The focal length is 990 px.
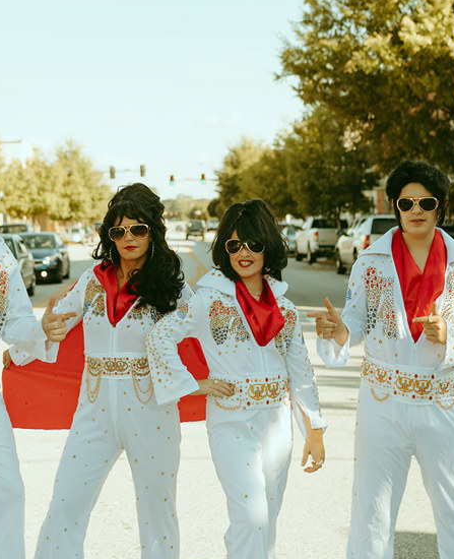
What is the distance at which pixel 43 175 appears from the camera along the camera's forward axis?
71.8 metres

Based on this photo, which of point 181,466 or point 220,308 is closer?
point 220,308

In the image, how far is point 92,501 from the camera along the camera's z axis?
4015 millimetres

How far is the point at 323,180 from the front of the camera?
43.4 meters

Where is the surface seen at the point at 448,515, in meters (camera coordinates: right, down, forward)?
(0.87, 0.93, 3.94)

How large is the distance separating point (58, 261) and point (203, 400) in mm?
25296

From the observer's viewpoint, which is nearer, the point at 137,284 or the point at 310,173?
the point at 137,284

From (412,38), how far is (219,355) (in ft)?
51.9

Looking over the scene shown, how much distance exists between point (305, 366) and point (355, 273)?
47cm

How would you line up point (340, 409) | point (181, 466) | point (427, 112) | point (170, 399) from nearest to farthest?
point (170, 399) < point (181, 466) < point (340, 409) < point (427, 112)

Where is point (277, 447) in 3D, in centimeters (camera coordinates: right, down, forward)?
(20, 65, 383)

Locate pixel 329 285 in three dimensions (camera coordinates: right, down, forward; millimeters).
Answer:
(2783, 154, 27097)

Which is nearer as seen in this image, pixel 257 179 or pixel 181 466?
pixel 181 466

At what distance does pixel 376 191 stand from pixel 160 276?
50.9 metres

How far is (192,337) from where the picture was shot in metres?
4.38

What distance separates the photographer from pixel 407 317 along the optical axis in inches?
158

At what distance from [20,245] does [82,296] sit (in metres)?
22.2

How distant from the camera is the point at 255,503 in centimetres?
372

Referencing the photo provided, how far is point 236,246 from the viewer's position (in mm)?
3949

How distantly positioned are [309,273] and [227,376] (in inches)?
1167

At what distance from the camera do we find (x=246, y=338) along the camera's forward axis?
12.8 feet

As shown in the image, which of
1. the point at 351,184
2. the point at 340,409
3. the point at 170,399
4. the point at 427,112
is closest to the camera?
the point at 170,399

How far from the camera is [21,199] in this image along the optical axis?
202 ft
